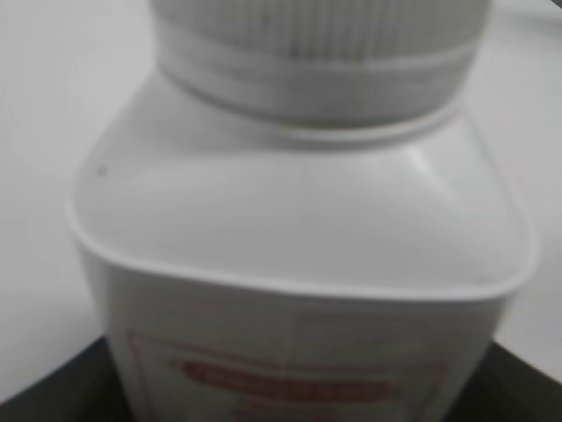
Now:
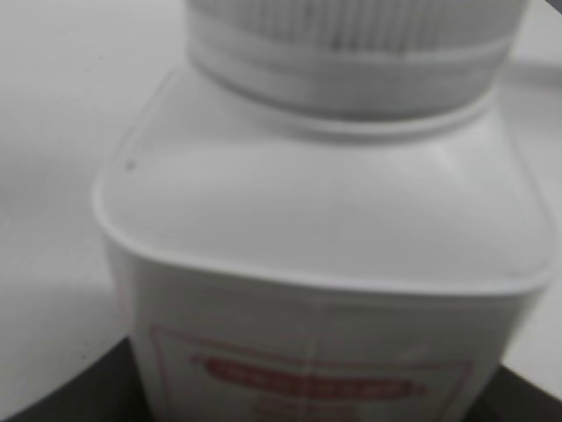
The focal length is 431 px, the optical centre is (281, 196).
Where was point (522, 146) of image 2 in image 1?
[502, 71]
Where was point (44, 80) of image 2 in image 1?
[148, 22]
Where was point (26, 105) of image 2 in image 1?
[142, 37]
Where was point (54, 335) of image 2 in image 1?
[210, 146]
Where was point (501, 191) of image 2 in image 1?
[486, 94]
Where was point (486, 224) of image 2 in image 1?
[474, 110]
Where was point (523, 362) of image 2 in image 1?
[496, 169]
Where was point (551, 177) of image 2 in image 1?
[522, 88]
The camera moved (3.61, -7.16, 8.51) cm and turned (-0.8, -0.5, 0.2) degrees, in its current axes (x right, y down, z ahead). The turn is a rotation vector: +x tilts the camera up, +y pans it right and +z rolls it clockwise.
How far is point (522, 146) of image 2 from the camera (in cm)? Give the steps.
Same point in image 1: (502, 71)
Lens distortion: small
Corrected for the turn = (502, 71) rotated by (0.8, 0.5, -0.2) degrees = (507, 63)
Shift in y = 63 − 146 = -83 px
Pixels from centre = 63 − 196 = -133 px
Depth = (focal length × move down − pixels from centre × move ahead) ÷ shift = (431 × (-7.16) − (-133) × 8.51) ÷ (-83) = (-3085.96 − (-1131.83)) ÷ (-83) = -1954.13 ÷ (-83) = 23.5 cm
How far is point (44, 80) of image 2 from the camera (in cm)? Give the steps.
Same point in image 1: (148, 22)
Lens distortion: small
Corrected for the turn = (148, 22) rotated by (0.8, 0.5, -0.2) degrees = (151, 16)
Shift in x = 151 − 44 = 107 px
Pixels from centre = 151 − 281 = -130 px
Depth = (focal length × move right − pixels from centre × move ahead) ÷ shift = (431 × 3.61 − (-130) × 8.51) ÷ 107 = (1555.91 − (-1106.3)) ÷ 107 = 2662.21 ÷ 107 = 24.9 cm
